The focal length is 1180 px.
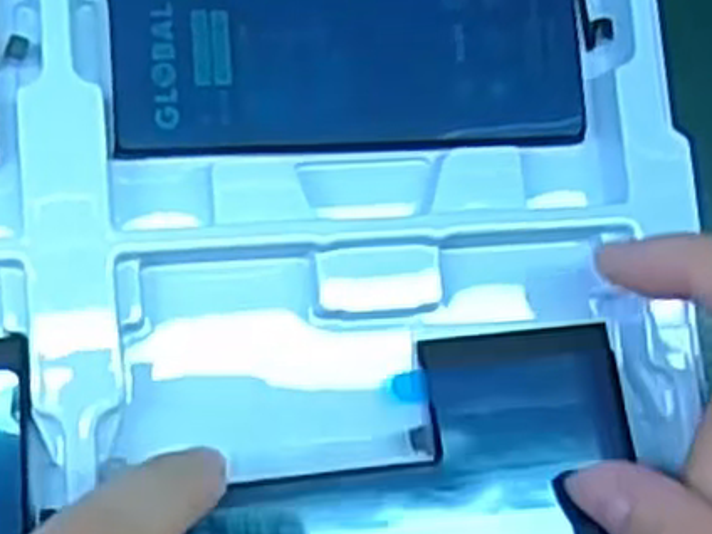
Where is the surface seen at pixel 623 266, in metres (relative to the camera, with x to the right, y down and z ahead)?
(0.056, 0.000, 0.255)

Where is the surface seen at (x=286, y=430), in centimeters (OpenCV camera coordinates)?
(-1.6, 3.6, 26.0)

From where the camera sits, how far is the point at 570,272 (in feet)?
0.92

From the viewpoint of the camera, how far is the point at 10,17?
0.26 meters

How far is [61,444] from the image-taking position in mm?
241

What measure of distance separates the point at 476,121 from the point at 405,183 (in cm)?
2.2

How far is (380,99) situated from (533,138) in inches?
1.46

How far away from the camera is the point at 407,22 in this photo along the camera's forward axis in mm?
275

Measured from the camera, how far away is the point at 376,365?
26.6 centimetres

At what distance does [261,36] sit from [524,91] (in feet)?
0.20

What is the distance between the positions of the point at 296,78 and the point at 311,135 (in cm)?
1.3

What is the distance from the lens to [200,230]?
0.26 metres

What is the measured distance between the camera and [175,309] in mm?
257

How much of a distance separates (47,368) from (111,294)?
0.067ft

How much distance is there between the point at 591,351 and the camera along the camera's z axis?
0.27 metres

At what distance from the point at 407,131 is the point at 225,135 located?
4.1 cm

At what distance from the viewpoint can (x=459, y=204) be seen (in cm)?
27.0

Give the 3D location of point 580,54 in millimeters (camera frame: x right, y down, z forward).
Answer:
(52, -50, 285)
